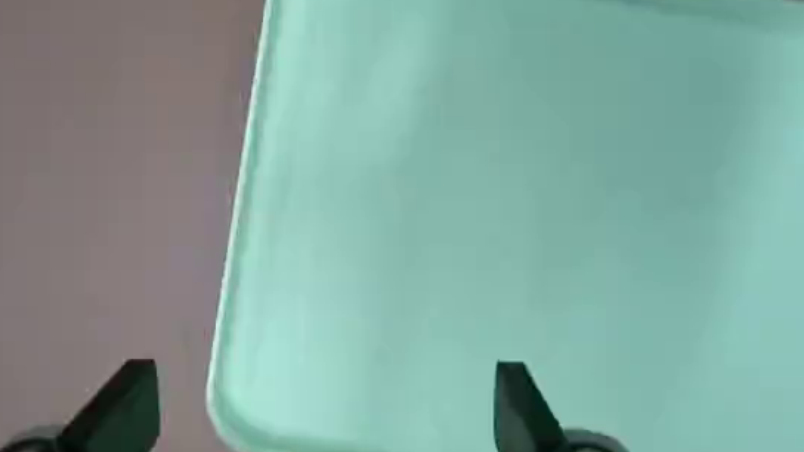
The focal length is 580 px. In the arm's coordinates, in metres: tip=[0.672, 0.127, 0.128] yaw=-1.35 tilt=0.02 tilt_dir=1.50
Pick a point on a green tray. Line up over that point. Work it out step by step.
Green tray: at (553, 161)
Spot straight below the gripper: (353, 254)
Offset right in the picture ≈ 0.096 m
Offset up in the picture ≈ 0.046 m
Picture right, in the arm's axes = (cos(yaw), sin(yaw)) = (cos(-1.35), sin(-1.35)) = (0.219, -0.976)
Picture up, in the arm's axes = (-sin(yaw), cos(yaw)) = (0.976, 0.219)
Move = offset right × picture right + offset up × picture up = 0.096 × (0.219, -0.976) + 0.046 × (0.976, 0.219) = (0.066, -0.084) m
New position = tip + move = (0.672, 0.127) + (0.066, -0.084) = (0.738, 0.043) m
Distance to move = √(0.066² + (-0.084)²) = 0.107 m
Lined up before the move (within 0.02 m)? 0.107 ≥ 0.02, so no
